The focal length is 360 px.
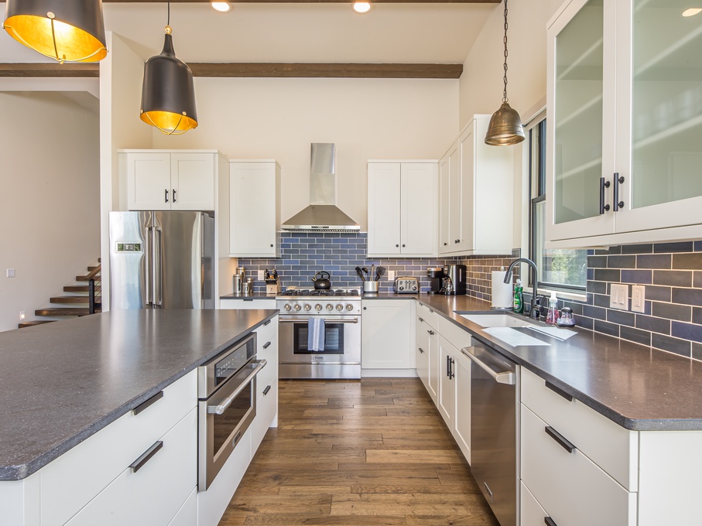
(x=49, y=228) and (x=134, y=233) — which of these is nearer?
(x=134, y=233)

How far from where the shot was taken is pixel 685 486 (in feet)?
2.79

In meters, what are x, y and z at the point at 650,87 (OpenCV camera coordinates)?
(1.00, -0.59, 1.21)

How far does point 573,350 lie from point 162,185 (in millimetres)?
3883

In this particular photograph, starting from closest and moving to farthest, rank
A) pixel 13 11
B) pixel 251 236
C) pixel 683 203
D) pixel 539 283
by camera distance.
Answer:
pixel 683 203 → pixel 13 11 → pixel 539 283 → pixel 251 236

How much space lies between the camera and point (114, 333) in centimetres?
171

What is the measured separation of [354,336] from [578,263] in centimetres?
225

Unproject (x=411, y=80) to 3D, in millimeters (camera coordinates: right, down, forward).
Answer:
(738, -2239, 4397)

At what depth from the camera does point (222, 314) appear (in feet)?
7.73

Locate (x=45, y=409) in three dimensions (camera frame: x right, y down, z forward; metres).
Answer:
(-0.72, 0.35, 0.84)

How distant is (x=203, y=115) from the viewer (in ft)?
14.5

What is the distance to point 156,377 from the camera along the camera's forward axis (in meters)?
1.09

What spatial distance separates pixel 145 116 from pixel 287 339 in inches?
96.4

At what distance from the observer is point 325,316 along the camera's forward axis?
380cm

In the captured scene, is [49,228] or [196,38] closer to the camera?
[196,38]

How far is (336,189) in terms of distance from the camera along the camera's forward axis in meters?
4.36

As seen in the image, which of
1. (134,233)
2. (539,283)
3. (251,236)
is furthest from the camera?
(251,236)

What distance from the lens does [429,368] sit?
315 centimetres

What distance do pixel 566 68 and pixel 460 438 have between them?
6.89ft

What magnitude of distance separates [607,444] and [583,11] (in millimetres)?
1678

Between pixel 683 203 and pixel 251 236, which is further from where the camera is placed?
pixel 251 236

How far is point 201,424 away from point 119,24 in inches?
156

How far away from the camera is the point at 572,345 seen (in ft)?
5.19
